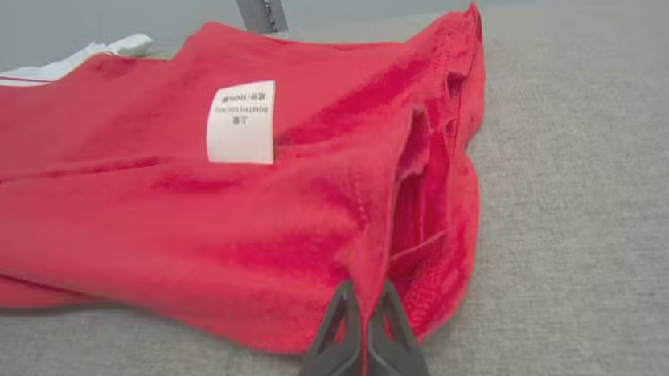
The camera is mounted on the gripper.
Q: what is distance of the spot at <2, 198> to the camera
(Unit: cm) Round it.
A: 18 cm, roughly.
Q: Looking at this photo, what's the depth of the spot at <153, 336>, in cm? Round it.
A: Its depth is about 13 cm.
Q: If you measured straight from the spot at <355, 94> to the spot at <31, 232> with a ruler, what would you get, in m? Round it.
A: 0.14 m or so.
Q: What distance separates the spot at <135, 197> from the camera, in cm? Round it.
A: I'd say 16 cm.
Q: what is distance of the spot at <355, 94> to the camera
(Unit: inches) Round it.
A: Approximately 7 in.
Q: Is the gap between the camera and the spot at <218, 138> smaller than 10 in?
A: Yes.
